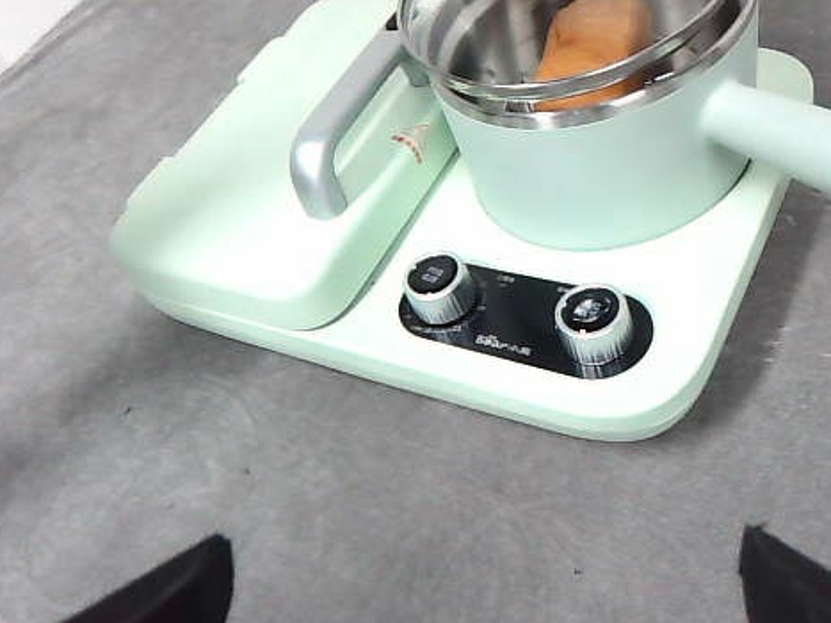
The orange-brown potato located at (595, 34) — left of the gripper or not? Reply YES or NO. NO.
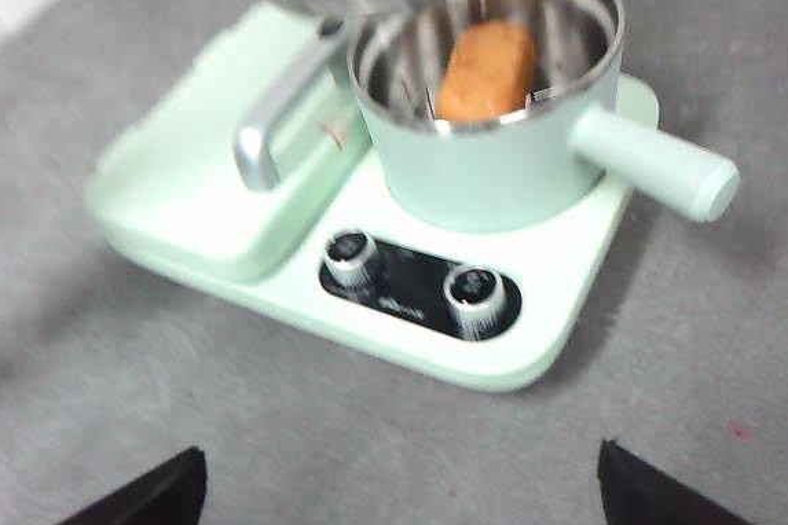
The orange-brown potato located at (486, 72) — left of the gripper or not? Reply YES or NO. NO.
